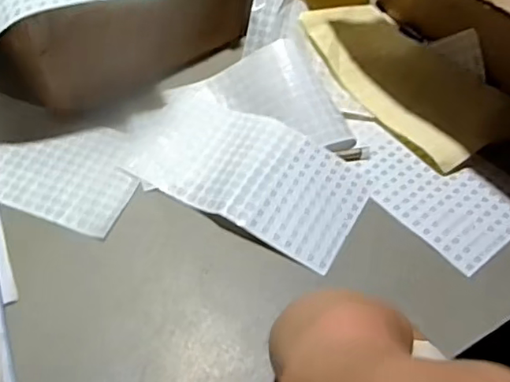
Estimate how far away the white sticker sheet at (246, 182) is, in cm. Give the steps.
Edge pixels: (145, 130), (347, 236)
True size ≈ 21.8 cm
Size in pixels = √((347 - 145)² + (236 - 130)²) = 228 px
Focal length ≈ 560 px
Depth = focal length · true size / size in pixels = 560 · 21.8 / 228 = 53.5 cm
